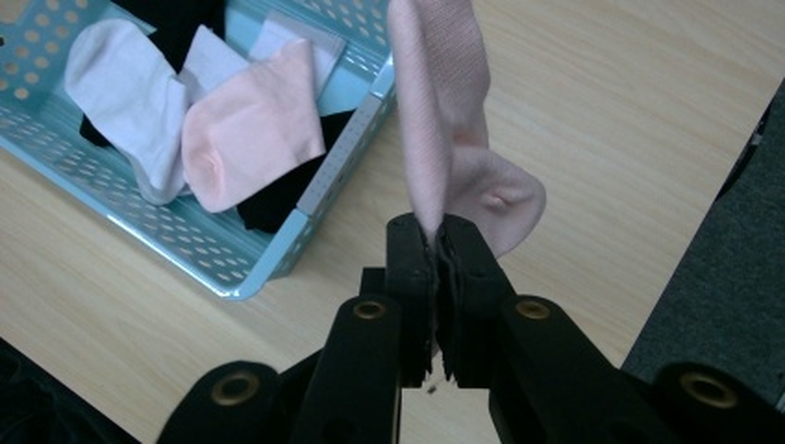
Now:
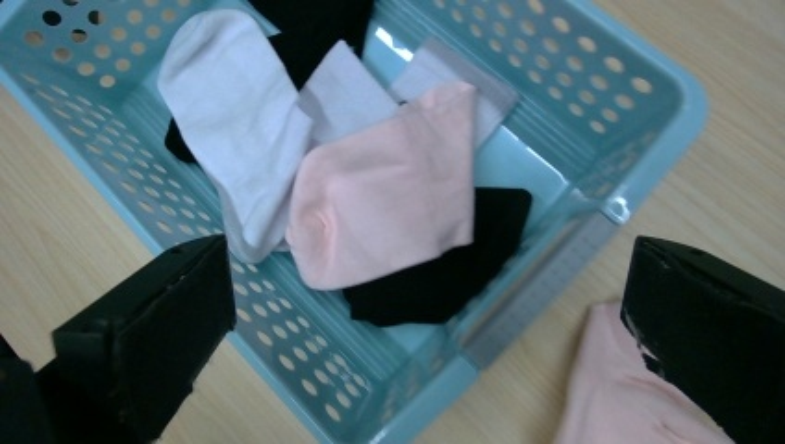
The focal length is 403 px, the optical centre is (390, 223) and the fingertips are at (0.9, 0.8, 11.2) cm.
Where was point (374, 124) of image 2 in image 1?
[230, 78]
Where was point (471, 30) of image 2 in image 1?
out of view
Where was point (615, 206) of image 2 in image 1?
[377, 86]
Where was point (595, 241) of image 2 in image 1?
[369, 112]
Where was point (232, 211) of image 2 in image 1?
[141, 170]
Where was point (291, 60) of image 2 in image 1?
[167, 48]
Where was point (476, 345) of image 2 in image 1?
[303, 198]
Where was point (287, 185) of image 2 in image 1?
[177, 139]
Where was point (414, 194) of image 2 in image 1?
[268, 123]
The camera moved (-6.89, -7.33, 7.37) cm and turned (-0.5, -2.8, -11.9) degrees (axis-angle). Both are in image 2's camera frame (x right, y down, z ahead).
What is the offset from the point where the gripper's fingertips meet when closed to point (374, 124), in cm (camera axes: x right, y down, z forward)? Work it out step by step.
Match in image 1: (230, 78)
Lens distortion: small
With the camera's turn undone = (230, 78) rotated by (0.5, 2.8, 11.9) degrees = (285, 49)
Shift in x = 285 - 374 = -89 px
Pixels from centre = 285 - 390 = -105 px
Depth = (focal length * move right - pixels from centre * move ahead) / shift = (403 * (-6.89) - (-105) * 7.37) / (-89) = (-2776.67 - (-773.85)) / (-89) = -2002.82 / (-89) = 22.5 cm
Right of the camera = (x - centre x) * depth / focal length = (374 - 390) * 22.5 / 403 = -0.9 cm
Down from the camera = (y - centre y) * depth / focal length = (124 - 223) * 22.5 / 403 = -5.5 cm
From the fingertips = (right, down, depth) - fingertips = (-0.9, -5.5, 22.5) - (0.9, 0.8, 11.2) = (-1.8, -6.3, 11.3) cm
If I closed now, would that point be between the fingertips? no
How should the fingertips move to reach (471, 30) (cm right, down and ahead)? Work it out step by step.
Match in image 1: out of view, so can't triangulate
Depth by eye: about 24.0 cm
Right of the camera = (x - centre x) * depth / focal length = (471 - 390) * 24.0 / 403 = 4.8 cm
Down from the camera = (y - centre y) * depth / focal length = (30 - 223) * 24.0 / 403 = -11.5 cm
From the fingertips = (right, down, depth) - fingertips = (4.8, -11.5, 24.0) - (0.9, 0.8, 11.2) = (3.9, -12.3, 12.8) cm
If I closed now, would that point be between the fingertips? no
